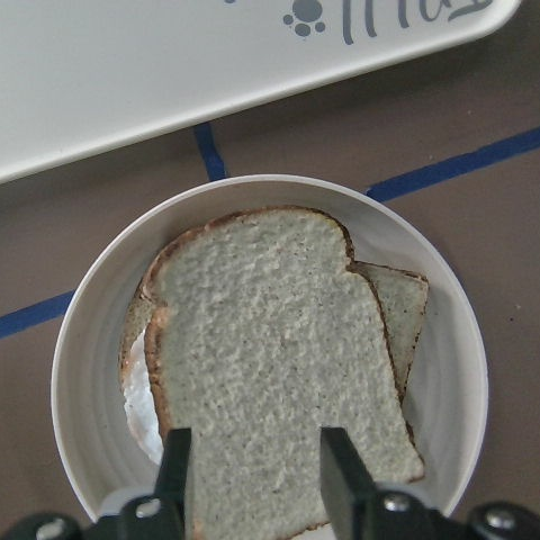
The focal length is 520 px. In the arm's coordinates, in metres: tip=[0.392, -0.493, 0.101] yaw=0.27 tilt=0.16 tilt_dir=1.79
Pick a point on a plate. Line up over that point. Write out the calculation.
Plate: pixel (446, 399)
Where the gripper would land: (245, 415)
Error right in the picture ≈ 0.098 m
Error up in the picture ≈ -0.002 m
Picture right, in the arm's axes = (cos(yaw), sin(yaw)) = (cos(0.27), sin(0.27)) = (0.964, 0.267)
Picture up, in the arm's axes = (-sin(yaw), cos(yaw)) = (-0.267, 0.964)
Move = error right × picture right + error up × picture up = 0.098 × (0.964, 0.267) + (-0.002) × (-0.267, 0.964) = (0.095, 0.024) m
New position = tip + move = (0.392, -0.493) + (0.095, 0.024) = (0.487, -0.469) m
Length of the move = √(0.095² + 0.024²) = 0.098 m
Already lined up (within 0.02 m)? 0.098 ≥ 0.02, so no
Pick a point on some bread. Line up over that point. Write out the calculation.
Bread: pixel (266, 343)
Where the gripper would land: (245, 415)
Error right in the picture ≈ 0.010 m
Error up in the picture ≈ 0.029 m
Picture right, in the arm's axes = (cos(yaw), sin(yaw)) = (cos(0.27), sin(0.27)) = (0.964, 0.267)
Picture up, in the arm's axes = (-sin(yaw), cos(yaw)) = (-0.267, 0.964)
Move = error right × picture right + error up × picture up = 0.010 × (0.964, 0.267) + 0.029 × (-0.267, 0.964) = (0.002, 0.031) m
New position = tip + move = (0.392, -0.493) + (0.002, 0.031) = (0.394, -0.462) m
Length of the move = √(0.002² + 0.031²) = 0.031 m
Already lined up (within 0.02 m)? 0.031 ≥ 0.02, so no
